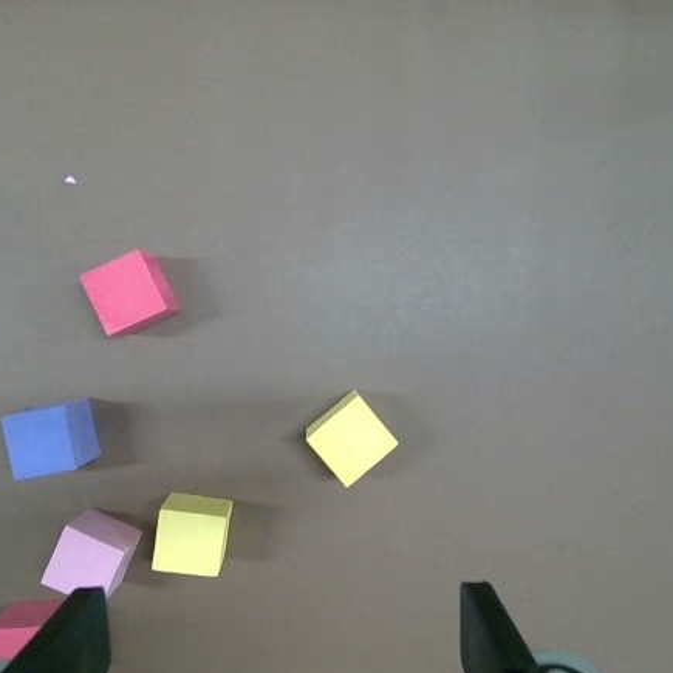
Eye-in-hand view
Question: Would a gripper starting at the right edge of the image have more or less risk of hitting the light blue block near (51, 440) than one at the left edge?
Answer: less

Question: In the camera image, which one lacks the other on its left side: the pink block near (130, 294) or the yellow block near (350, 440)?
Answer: the pink block

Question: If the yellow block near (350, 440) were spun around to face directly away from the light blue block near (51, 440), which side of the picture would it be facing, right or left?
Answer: right

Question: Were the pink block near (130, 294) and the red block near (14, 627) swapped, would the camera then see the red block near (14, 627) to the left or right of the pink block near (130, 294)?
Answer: right

